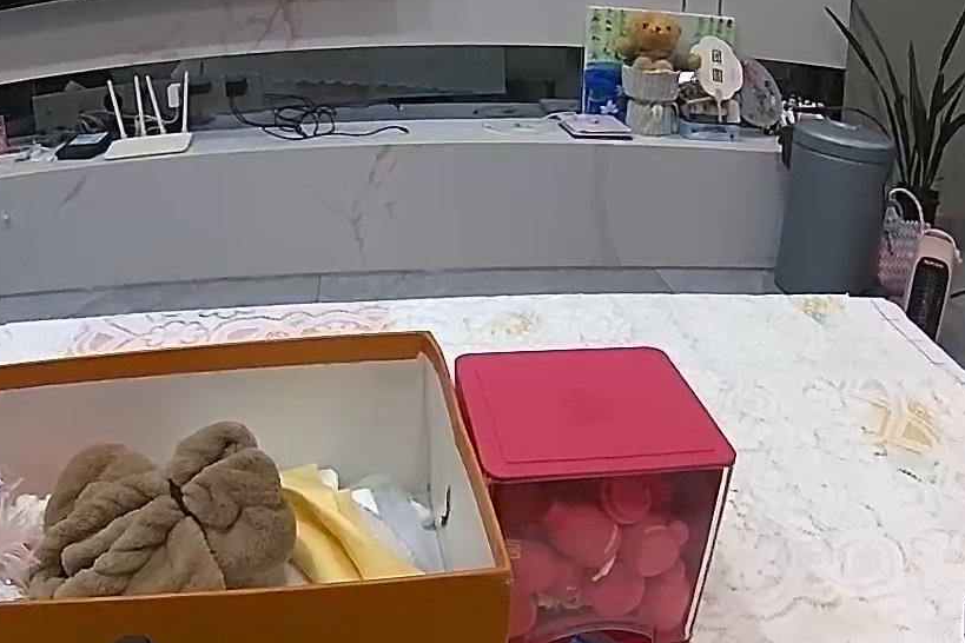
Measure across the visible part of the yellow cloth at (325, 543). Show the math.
True size: about 4.1 cm
Edge pixels: (298, 568), (362, 510)
Size in the image = sqrt((362 - 298)^2 + (568 - 510)^2) = 86 px
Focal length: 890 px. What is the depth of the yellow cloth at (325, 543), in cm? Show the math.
Distance from the camera = focal length * true size / size in the image = 890 * 4.1 / 86 = 42.4 cm
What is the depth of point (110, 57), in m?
1.84
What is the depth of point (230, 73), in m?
1.89
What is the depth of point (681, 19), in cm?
177.1
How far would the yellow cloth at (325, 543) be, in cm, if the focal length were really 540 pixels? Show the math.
Distance from the camera = focal length * true size / size in the image = 540 * 4.1 / 86 = 25.7 cm
